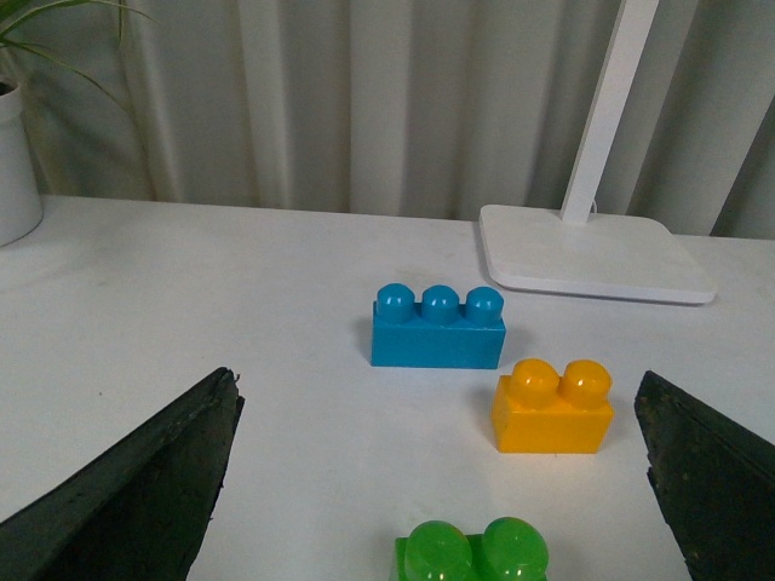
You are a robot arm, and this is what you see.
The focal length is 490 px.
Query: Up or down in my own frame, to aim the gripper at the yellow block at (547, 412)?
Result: down
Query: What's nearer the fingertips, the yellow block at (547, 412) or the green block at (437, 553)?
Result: green block
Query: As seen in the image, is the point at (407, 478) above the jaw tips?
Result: no
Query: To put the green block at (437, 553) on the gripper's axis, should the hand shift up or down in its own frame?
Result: down
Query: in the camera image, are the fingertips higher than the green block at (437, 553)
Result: yes
